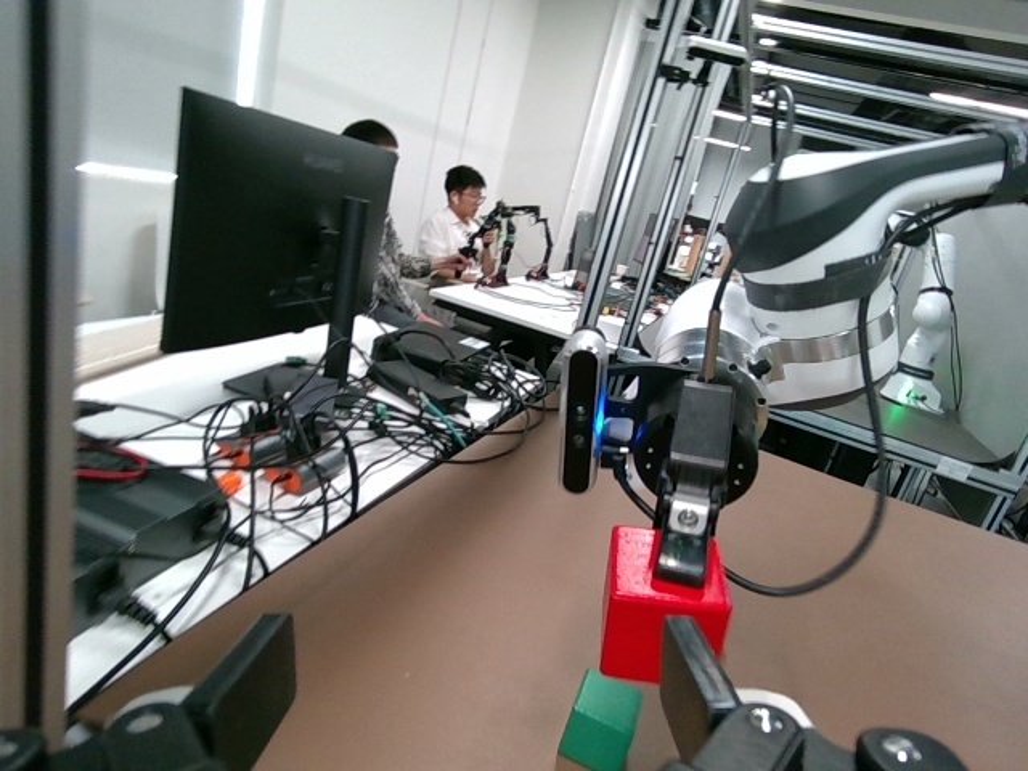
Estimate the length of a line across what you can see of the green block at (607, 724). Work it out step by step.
Real size ≈ 4.9 cm
Opposite edges: (570, 712), (634, 734)
Apparent size = √((634 − 570)² + (734 − 712)²) = 68 px
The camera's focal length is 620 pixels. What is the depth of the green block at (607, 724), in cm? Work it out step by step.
Distance = focal length × real size ÷ apparent size = 620 × 4.9 ÷ 68 = 44.7 cm
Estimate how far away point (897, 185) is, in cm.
41.6
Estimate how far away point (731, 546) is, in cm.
89.5
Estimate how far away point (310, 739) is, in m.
0.447
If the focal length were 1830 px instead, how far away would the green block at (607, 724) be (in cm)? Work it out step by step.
Distance = focal length × real size ÷ apparent size = 1830 × 4.9 ÷ 68 = 131.9 cm
